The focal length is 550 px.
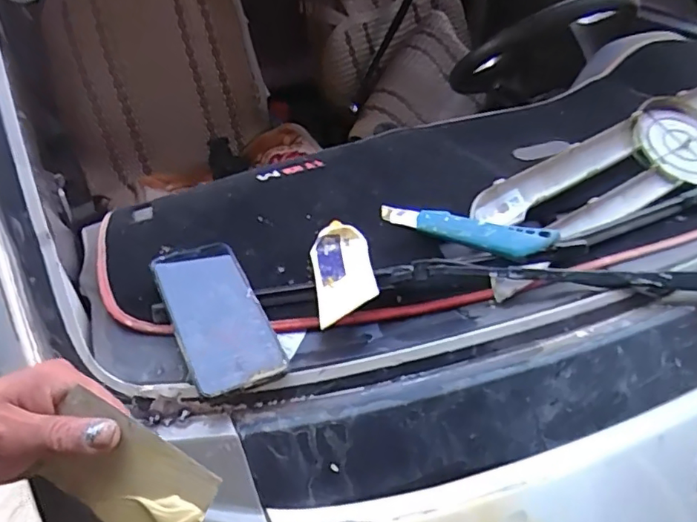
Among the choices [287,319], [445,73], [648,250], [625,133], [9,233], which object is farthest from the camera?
[445,73]

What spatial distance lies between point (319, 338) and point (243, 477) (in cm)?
13.8

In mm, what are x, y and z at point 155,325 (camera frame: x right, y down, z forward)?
(-176, 58, 492)

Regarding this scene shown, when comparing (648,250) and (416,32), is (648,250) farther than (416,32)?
No

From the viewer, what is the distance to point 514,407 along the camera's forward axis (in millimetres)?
480

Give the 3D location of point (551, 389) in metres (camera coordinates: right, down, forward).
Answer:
(0.181, 0.116, 0.494)

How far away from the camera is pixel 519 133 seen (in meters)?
0.799

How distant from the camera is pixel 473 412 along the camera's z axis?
47.6 centimetres

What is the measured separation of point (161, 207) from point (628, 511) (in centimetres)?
57.4

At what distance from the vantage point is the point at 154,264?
510mm

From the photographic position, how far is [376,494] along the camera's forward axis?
1.474 feet

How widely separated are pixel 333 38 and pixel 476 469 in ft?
4.579

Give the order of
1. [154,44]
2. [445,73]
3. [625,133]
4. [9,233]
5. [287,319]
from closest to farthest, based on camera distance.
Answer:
1. [9,233]
2. [287,319]
3. [625,133]
4. [154,44]
5. [445,73]

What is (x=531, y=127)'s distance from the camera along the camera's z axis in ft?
2.667

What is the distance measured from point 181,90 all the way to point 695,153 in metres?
1.135

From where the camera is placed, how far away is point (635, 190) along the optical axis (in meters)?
0.690

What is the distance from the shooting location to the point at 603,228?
0.622 meters

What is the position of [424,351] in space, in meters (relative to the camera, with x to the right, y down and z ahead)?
(0.067, 0.081, 0.486)

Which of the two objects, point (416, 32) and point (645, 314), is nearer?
point (645, 314)

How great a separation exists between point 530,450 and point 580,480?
0.053 meters

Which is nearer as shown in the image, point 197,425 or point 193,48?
point 197,425

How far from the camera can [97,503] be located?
1.127 ft

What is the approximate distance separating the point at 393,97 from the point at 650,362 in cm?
103.5
